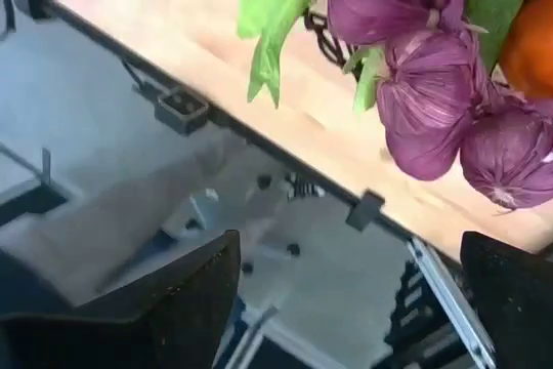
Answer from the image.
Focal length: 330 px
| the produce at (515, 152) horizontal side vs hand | Right |
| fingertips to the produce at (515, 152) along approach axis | 2 inches |
